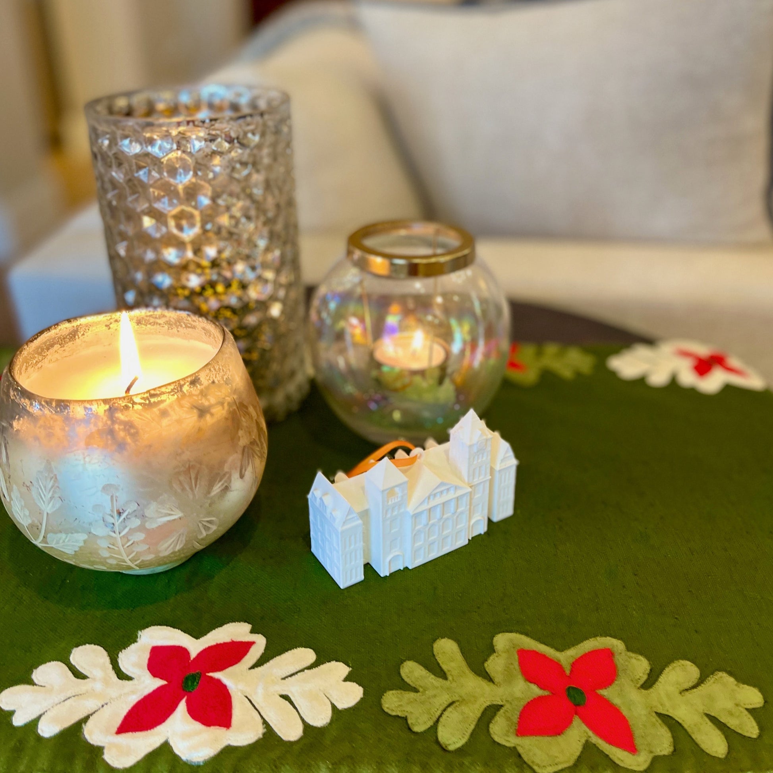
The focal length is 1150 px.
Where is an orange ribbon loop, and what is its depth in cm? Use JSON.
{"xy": [381, 455], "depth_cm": 49.0}
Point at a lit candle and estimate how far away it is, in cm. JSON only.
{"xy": [120, 364], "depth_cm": 46.3}
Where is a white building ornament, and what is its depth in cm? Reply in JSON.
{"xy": [414, 504], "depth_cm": 44.4}
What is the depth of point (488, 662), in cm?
42.2
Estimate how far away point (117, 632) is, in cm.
43.2
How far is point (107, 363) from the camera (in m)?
0.463
